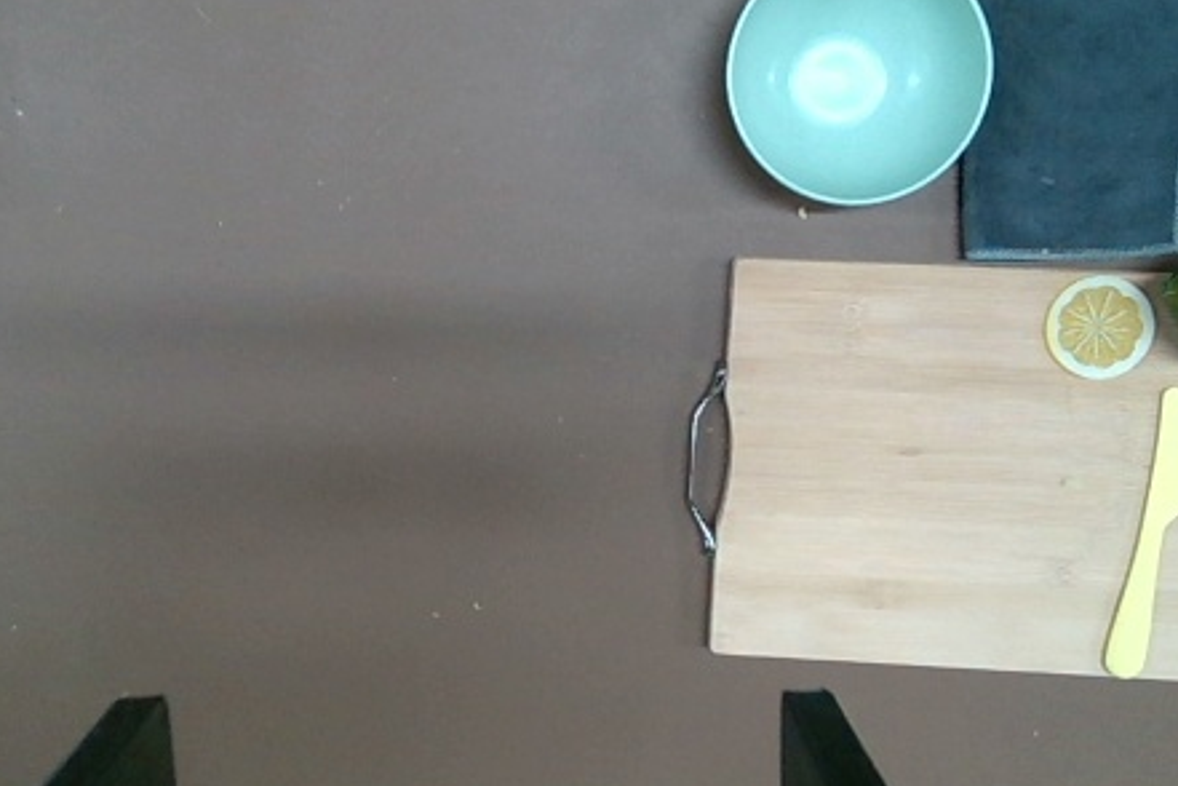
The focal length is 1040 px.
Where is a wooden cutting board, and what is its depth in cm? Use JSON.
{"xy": [930, 501], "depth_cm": 59.5}
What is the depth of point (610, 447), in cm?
61.4
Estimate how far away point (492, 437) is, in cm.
61.7
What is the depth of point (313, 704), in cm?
65.1
